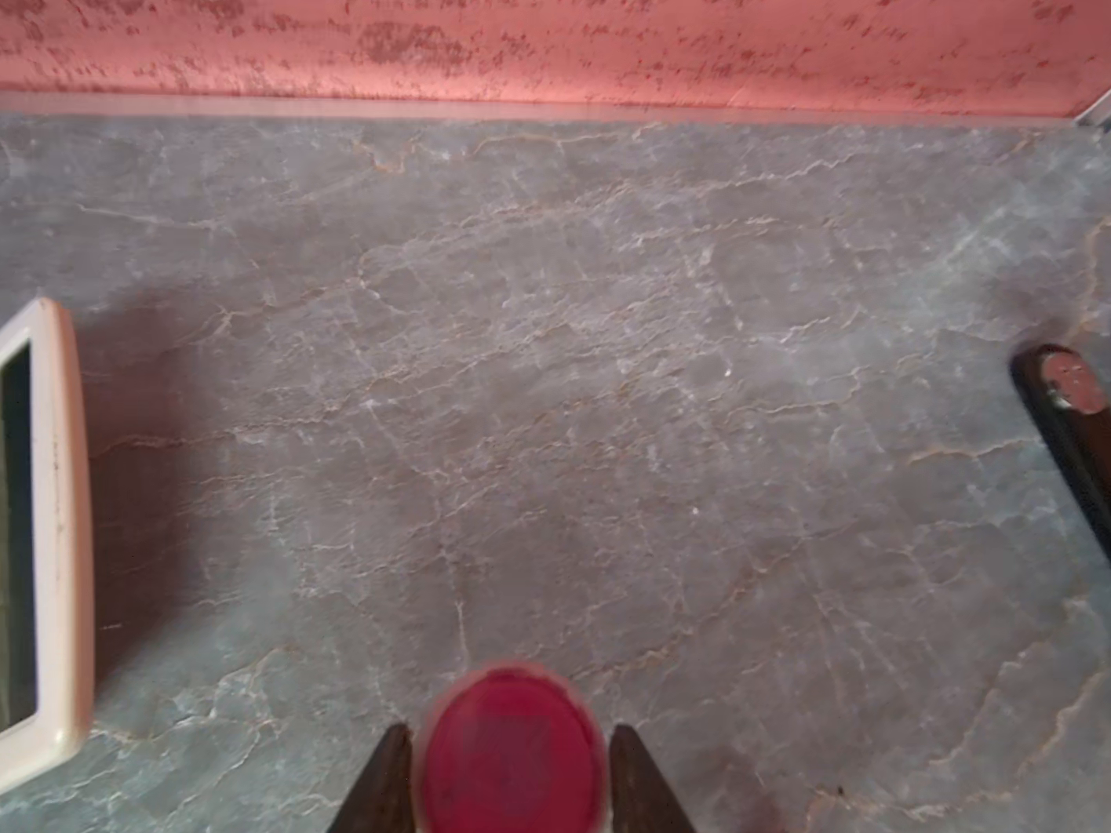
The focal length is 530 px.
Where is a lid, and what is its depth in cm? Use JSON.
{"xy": [512, 750], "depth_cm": 8.1}
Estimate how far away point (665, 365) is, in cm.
22.3
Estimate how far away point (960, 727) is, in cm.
18.2
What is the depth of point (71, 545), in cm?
12.5
